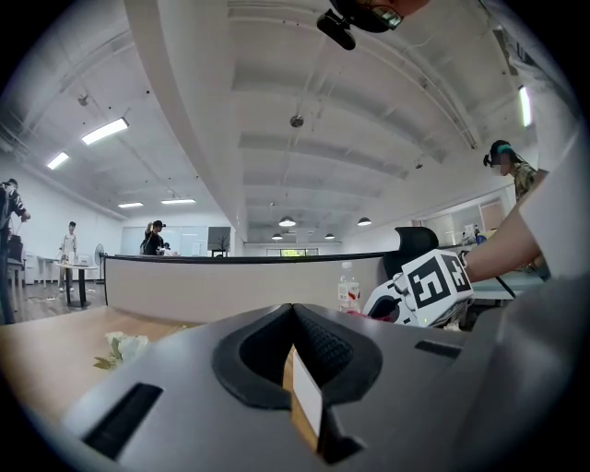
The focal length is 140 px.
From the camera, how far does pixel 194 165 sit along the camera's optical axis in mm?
1403

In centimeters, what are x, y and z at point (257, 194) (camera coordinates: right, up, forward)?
(-117.8, 145.7, 467.2)

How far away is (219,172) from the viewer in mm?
1981

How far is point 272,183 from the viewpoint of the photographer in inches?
164.48

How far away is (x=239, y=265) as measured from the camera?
526mm

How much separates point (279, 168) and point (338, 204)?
118.31 inches

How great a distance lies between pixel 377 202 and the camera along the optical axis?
5139 mm

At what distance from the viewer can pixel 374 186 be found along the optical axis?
4.51 metres

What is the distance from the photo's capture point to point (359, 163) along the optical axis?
133.60 inches

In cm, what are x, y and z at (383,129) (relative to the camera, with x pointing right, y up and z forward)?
(201.5, 234.2, 226.0)

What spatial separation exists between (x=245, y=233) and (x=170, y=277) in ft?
17.77

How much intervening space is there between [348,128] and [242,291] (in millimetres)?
3465

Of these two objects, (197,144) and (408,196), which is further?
(408,196)

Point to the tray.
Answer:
(294, 318)

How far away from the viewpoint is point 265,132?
2.55 m

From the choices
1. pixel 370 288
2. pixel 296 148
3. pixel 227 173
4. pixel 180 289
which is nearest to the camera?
pixel 180 289

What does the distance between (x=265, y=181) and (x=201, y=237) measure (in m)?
3.03

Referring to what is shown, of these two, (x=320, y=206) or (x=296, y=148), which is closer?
(x=296, y=148)
